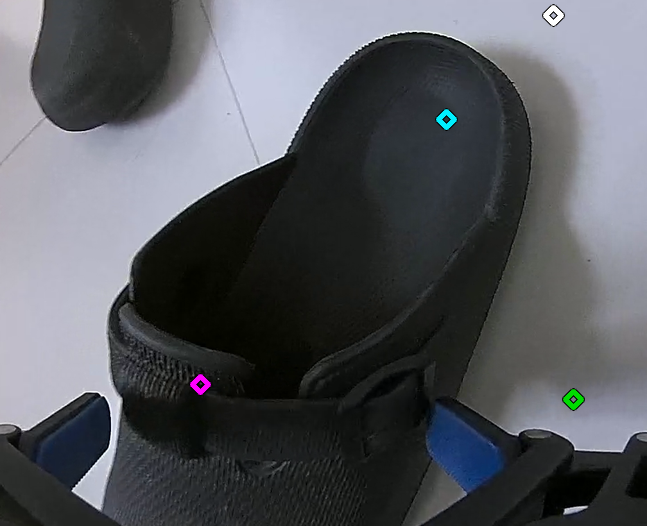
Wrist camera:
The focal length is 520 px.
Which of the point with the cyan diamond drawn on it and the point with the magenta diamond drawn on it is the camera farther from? The point with the cyan diamond drawn on it
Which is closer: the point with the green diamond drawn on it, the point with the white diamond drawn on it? The point with the green diamond drawn on it
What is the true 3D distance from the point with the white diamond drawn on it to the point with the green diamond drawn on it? About 6.7 inches
